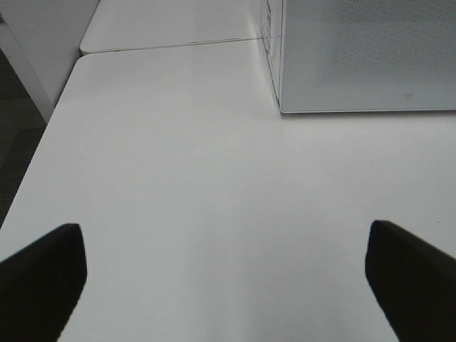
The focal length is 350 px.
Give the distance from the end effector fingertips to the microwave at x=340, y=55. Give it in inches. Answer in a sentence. The microwave is located 15.5 in from the end effector's fingertips.
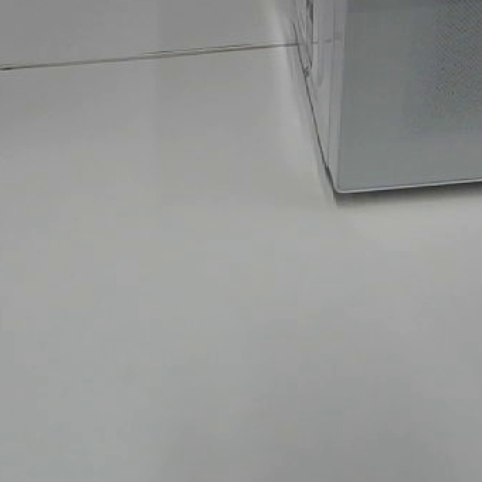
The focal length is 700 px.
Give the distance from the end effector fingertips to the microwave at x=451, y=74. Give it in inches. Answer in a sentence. The microwave is located 15.4 in from the end effector's fingertips.
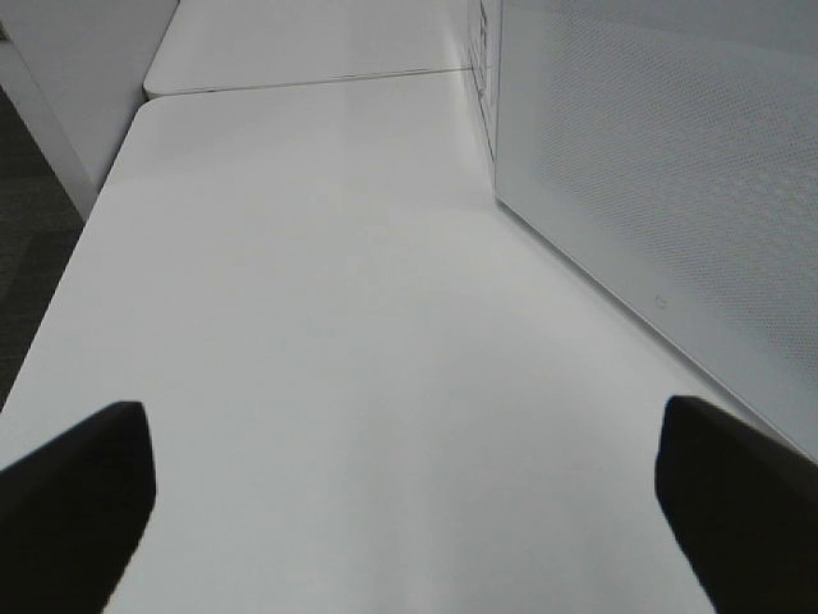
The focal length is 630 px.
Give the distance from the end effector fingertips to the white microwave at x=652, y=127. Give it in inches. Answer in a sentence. The white microwave at x=652, y=127 is located 11.6 in from the end effector's fingertips.
